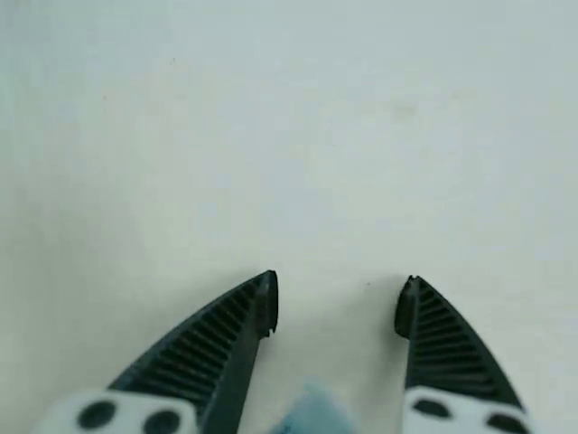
### Camera distance of point 224,245, in centimetres?
16

### Report the depth value at point 487,117. (Unit: centimetres)
17

### farther from camera: point 116,405 or point 303,175?
point 303,175

### Find the distance between point 303,175 and point 224,245. (Unit: centimetres)
4

### Quick one: depth of point 171,180, in centimetres?
17

